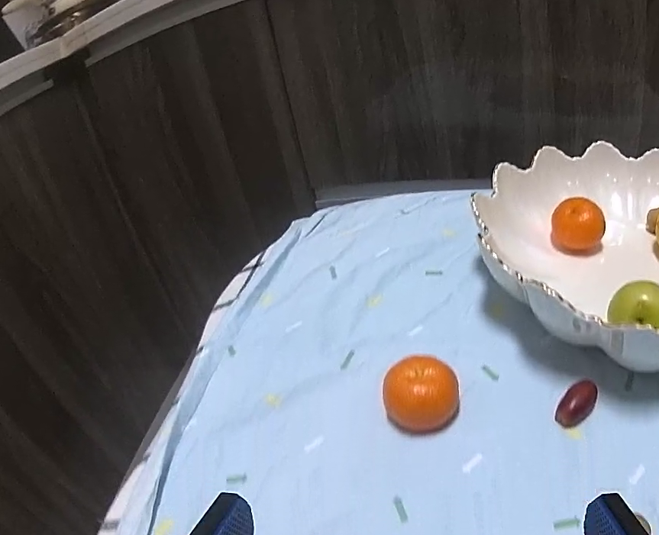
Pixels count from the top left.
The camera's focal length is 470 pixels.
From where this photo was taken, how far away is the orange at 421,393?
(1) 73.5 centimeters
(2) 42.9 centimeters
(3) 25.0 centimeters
3
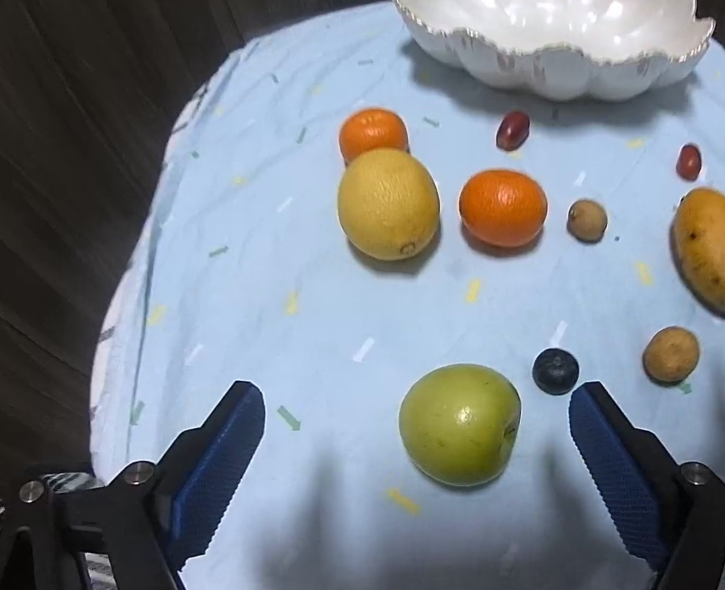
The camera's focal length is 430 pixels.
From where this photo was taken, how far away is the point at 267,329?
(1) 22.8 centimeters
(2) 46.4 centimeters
1
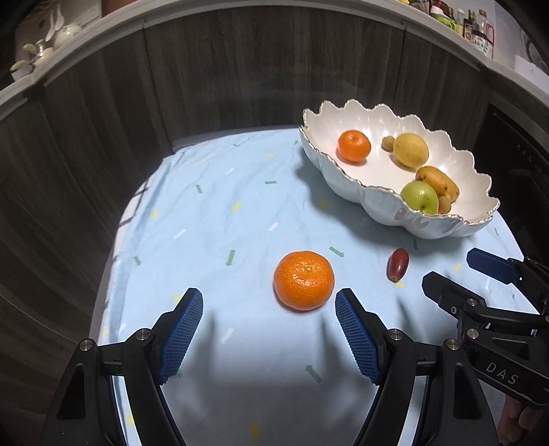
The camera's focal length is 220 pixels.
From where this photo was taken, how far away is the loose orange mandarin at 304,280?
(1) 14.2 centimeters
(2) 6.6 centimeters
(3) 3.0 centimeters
1
